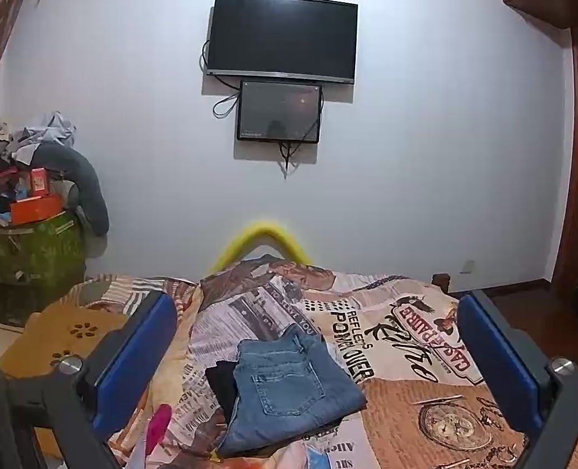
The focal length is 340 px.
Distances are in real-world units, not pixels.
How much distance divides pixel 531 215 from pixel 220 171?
2.09 meters

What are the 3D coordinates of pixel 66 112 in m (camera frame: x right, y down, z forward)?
(-1.221, -0.613, 1.466)

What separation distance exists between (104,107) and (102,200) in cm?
48.0

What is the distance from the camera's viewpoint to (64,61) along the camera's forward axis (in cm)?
138.5

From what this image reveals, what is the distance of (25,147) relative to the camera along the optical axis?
50.54 inches

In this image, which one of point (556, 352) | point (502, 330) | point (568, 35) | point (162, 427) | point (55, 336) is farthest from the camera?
point (568, 35)

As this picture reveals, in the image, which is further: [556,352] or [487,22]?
[487,22]

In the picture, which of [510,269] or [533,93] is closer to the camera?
[533,93]

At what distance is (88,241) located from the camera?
1.67 meters

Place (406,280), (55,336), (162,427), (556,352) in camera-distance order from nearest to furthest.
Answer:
(162,427) < (55,336) < (406,280) < (556,352)

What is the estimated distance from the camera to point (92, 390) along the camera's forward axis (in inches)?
2.85

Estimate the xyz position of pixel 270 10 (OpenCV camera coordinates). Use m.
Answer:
(-0.112, -1.085, 1.399)

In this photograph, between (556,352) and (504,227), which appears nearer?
(556,352)

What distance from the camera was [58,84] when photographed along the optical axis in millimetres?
1416

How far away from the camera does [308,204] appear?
69.27 inches

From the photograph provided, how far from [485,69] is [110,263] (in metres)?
2.48

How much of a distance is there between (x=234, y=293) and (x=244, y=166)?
35.13 inches

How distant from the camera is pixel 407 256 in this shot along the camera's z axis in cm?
191.5

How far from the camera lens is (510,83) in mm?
1672

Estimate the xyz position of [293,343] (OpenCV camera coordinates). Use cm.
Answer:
(0.8, 23.9, 71.6)

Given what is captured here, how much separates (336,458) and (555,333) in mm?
1914

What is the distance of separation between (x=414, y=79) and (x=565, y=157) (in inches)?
54.89

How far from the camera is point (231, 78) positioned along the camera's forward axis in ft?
5.04
